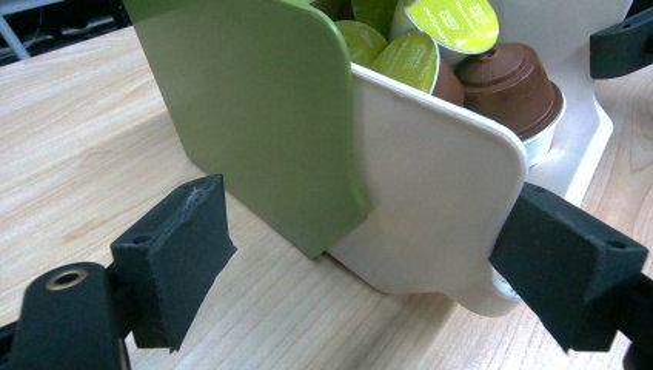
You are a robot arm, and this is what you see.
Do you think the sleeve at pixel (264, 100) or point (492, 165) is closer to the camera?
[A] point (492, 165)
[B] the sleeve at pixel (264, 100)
[A] point (492, 165)
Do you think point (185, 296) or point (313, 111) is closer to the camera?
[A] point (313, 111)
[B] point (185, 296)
[B] point (185, 296)
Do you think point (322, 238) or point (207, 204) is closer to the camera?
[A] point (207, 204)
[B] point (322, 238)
[A] point (207, 204)
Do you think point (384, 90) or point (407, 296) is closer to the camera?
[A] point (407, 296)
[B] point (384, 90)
[B] point (384, 90)
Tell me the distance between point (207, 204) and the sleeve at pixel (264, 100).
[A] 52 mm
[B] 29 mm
[A] 52 mm
